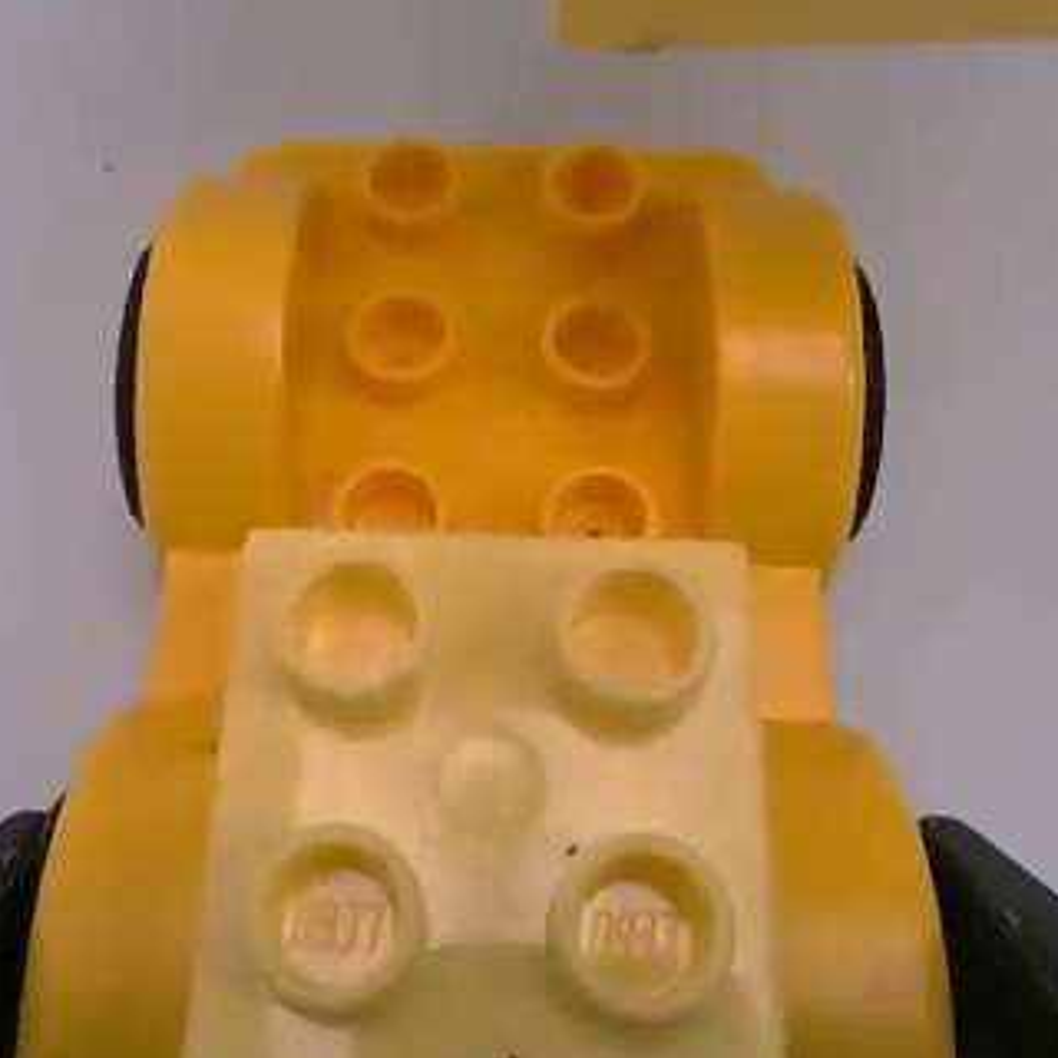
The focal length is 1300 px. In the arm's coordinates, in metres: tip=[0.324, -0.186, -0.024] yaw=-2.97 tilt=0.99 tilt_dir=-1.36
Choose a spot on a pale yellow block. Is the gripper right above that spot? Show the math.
Pale yellow block: pixel (490, 755)
Going straight down, the gripper lands at: (474, 891)
Gap right in the picture ≈ 0.003 m
Gap up in the picture ≈ 0.004 m
Picture right, in the arm's axes = (cos(yaw), sin(yaw)) = (cos(-2.97), sin(-2.97)) = (-0.985, -0.171)
Picture up, in the arm's axes = (-sin(yaw), cos(yaw)) = (0.171, -0.985)
Move = gap right * picture right + gap up * picture up = 0.003 * (-0.985, -0.171) + 0.004 * (0.171, -0.985) = (-0.002, -0.004) m
Goal = tip + move = (0.324, -0.186) + (-0.002, -0.004) = (0.322, -0.190) m
Length of the move = sqrt((-0.002)^2 + (-0.004)^2) = 0.004 m
Lined up (within 0.02 m)? 0.004 < 0.02, so yes
